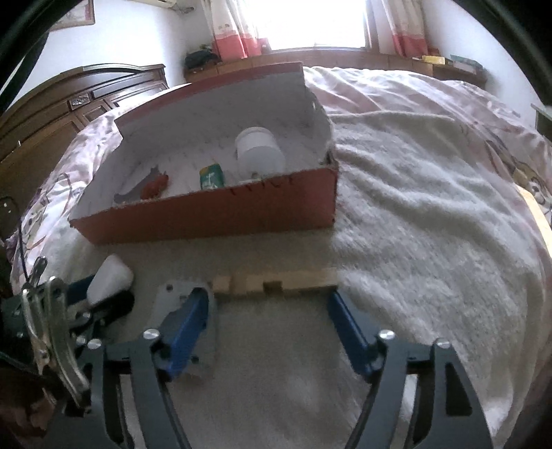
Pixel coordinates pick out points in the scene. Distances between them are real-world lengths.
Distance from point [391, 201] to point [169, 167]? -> 10.3 inches.
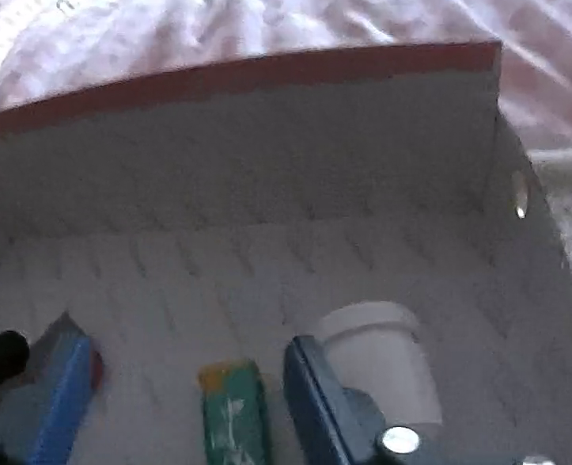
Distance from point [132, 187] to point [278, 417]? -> 5.1 inches.
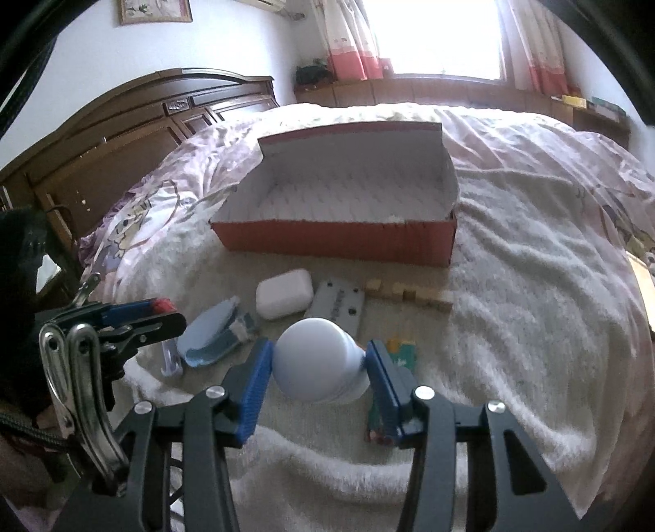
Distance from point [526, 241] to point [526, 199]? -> 3.9 inches.
